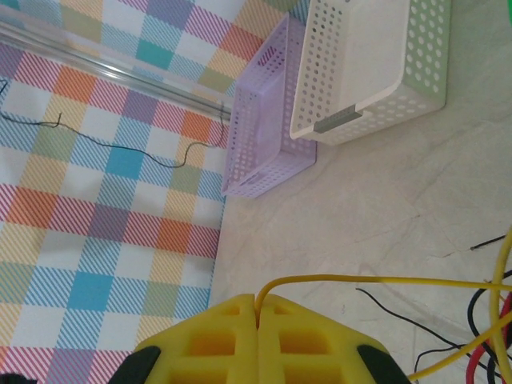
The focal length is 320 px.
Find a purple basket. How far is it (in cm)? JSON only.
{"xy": [260, 106], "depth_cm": 84.5}
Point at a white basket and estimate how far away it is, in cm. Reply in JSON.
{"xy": [374, 59], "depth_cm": 47.8}
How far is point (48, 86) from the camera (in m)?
0.82
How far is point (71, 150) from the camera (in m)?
0.82
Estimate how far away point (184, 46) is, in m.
0.78
